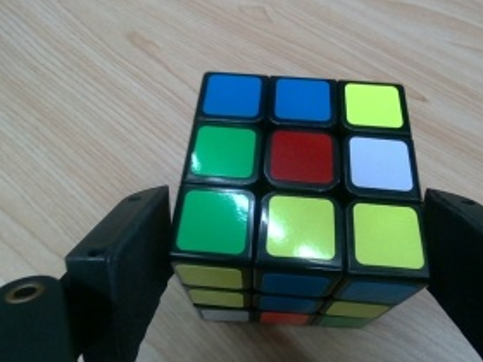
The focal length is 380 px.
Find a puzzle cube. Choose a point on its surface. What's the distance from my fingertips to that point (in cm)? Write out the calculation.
Where the fingertips would meet: pixel (285, 225), depth: about 11.2 cm
Puzzle cube: pixel (299, 245), depth: about 7.1 cm
Forward = object depth - fingertip depth = 7.1 - 11.2 = -4.1 cm
Right of the fingertips: about -0.1 cm
Down from the fingertips: about 0.1 cm
Distance = sqrt(forward^2 + right^2 + down^2) = sqrt((-4.1)^2 + (-0.1)^2 + 0.1^2) = 4.1 cm
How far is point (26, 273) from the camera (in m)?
0.131
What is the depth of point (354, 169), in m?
0.078
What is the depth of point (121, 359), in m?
0.071
